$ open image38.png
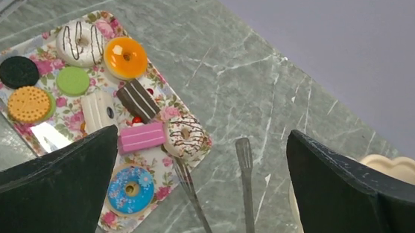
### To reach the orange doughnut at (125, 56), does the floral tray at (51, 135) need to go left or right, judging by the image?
right

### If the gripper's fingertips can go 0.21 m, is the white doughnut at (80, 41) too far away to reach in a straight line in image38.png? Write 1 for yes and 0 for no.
1

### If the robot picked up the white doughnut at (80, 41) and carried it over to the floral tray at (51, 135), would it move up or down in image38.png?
down

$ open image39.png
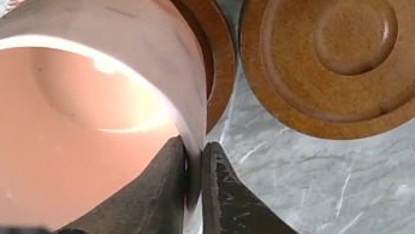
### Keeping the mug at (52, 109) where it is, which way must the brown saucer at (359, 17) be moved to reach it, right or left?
left

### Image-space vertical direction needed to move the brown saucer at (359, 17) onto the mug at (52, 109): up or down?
down

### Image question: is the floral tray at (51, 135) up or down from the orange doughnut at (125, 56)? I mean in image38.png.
down

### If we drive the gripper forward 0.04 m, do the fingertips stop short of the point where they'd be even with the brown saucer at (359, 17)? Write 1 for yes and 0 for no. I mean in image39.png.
1

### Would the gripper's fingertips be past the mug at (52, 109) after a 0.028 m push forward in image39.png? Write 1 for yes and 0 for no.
0

